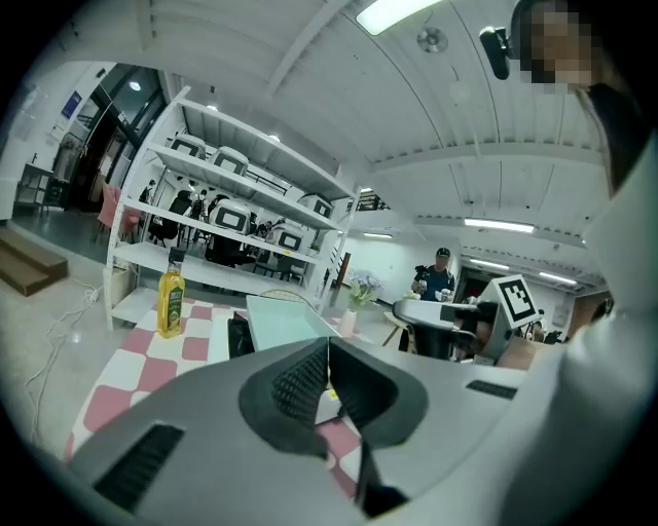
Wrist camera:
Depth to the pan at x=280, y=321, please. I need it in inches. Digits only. 13.0
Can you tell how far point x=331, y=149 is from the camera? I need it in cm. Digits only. 202.3
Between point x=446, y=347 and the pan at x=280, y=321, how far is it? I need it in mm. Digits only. 311
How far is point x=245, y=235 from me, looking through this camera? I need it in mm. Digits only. 1197
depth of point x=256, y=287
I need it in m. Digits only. 1.273
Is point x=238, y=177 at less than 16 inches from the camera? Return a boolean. false
